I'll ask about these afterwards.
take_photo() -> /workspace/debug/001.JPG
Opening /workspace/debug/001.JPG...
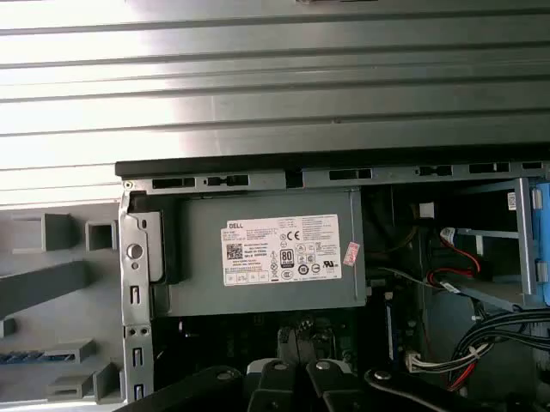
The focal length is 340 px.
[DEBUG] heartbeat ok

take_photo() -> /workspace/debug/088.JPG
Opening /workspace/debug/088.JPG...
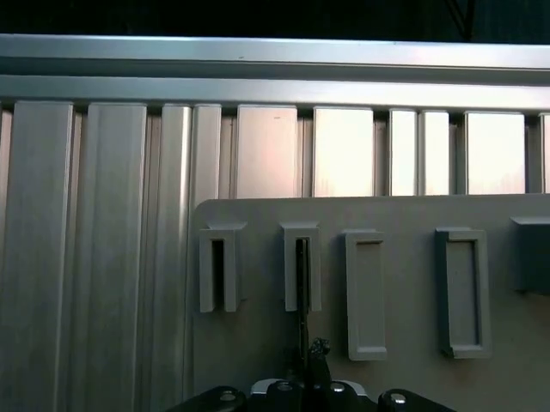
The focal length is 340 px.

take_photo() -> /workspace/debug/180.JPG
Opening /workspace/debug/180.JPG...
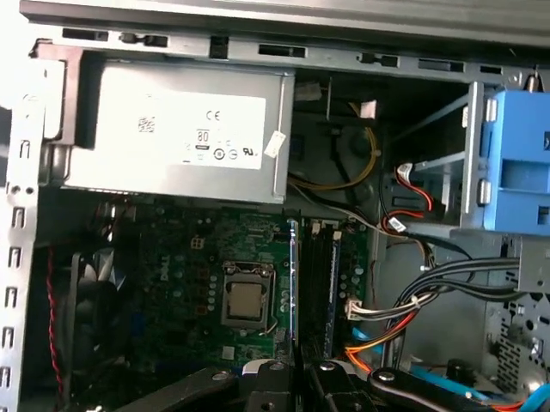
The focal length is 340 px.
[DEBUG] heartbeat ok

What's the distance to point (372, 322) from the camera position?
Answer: Around 337 millimetres.
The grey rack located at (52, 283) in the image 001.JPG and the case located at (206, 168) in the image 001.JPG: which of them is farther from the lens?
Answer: The grey rack, I'd say.
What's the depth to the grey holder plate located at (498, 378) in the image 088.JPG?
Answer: Its depth is about 165 millimetres.
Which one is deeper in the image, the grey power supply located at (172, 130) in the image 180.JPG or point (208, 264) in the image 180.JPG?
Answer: Point (208, 264) in the image 180.JPG is the farther one.
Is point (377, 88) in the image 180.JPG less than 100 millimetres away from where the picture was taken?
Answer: Nope
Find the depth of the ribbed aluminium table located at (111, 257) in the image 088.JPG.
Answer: It's roughly 172 millimetres from the lens.
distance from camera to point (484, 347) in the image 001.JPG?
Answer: It's 309 millimetres away.
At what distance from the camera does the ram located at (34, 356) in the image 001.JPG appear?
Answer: The depth is 354 millimetres.
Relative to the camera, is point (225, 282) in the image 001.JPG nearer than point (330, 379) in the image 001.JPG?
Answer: Nope
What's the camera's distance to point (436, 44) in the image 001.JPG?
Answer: Somewhere near 389 millimetres.
